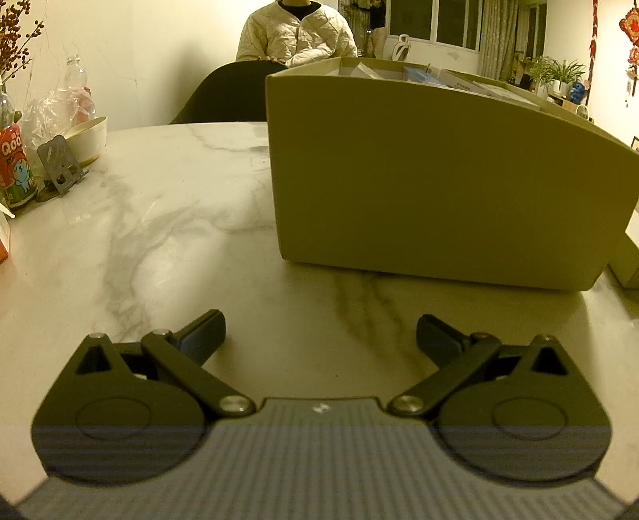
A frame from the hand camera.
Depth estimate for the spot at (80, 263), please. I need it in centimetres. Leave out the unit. 19
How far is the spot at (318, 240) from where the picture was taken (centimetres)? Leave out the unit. 18
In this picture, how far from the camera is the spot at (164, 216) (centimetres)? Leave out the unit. 24
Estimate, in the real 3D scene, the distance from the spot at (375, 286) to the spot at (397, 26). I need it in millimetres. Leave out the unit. 4861
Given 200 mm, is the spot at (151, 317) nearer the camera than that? yes
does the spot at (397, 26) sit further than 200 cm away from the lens yes
